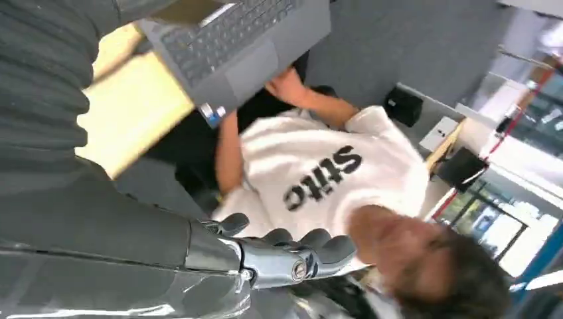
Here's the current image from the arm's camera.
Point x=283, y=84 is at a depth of 69.9 centimetres.
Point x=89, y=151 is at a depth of 46.2 centimetres.
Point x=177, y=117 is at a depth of 54.3 centimetres.
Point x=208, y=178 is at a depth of 86.2 centimetres.
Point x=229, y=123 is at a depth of 71.0 centimetres.
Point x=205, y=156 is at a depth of 82.4 centimetres.
